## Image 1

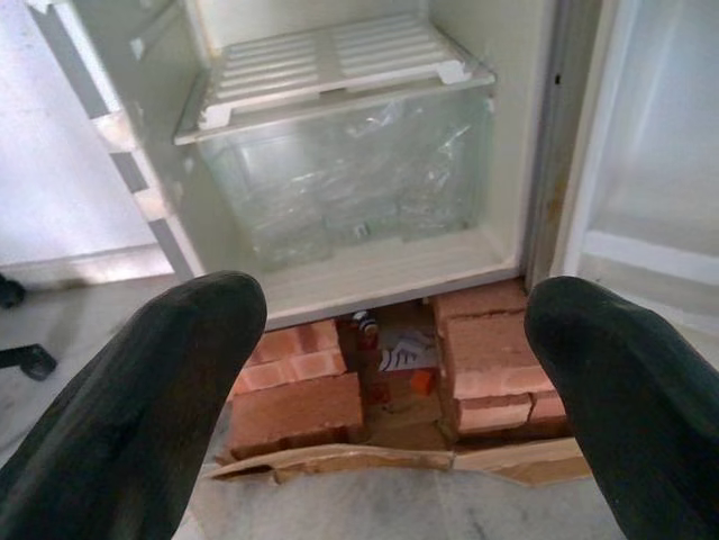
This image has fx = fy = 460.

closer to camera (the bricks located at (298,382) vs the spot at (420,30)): spot at (420,30)
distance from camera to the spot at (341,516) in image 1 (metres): 0.626
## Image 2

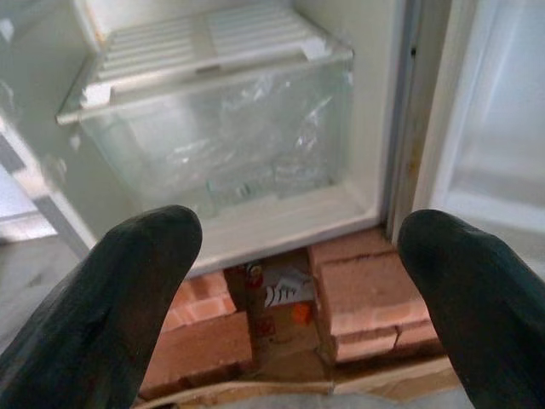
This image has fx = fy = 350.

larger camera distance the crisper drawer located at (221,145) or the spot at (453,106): crisper drawer located at (221,145)
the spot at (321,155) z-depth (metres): 0.545
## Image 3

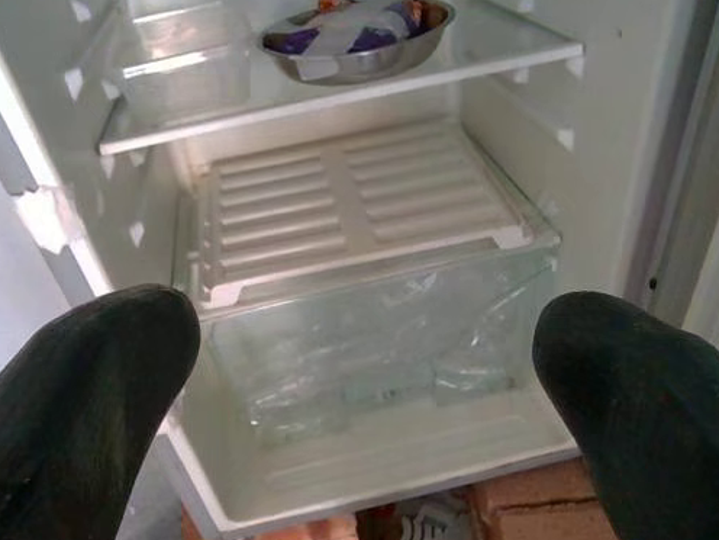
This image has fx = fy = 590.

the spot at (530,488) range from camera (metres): 0.654
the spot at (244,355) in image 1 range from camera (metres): 0.099
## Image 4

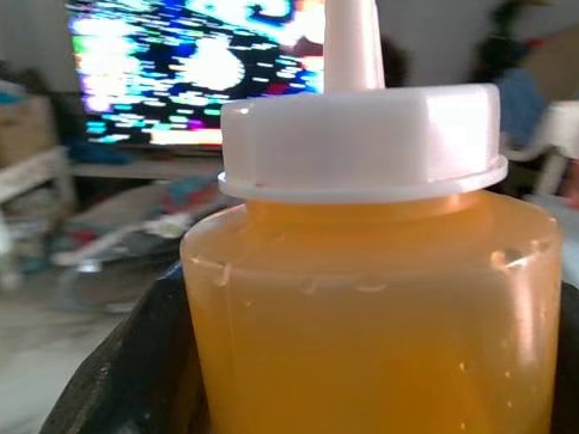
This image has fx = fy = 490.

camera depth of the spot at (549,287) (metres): 0.059
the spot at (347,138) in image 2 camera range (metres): 0.529
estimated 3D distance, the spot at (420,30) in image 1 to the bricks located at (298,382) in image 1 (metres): 0.524
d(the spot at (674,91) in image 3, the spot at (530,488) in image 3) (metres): 0.442
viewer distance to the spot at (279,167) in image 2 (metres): 0.542
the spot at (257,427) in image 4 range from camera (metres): 0.061
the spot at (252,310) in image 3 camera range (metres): 0.528
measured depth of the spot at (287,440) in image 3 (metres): 0.671
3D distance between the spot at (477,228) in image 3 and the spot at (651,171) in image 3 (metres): 0.154
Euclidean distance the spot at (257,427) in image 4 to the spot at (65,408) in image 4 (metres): 0.024
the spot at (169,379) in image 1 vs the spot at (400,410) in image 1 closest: spot at (169,379) in image 1
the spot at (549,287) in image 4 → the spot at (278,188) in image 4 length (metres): 0.037
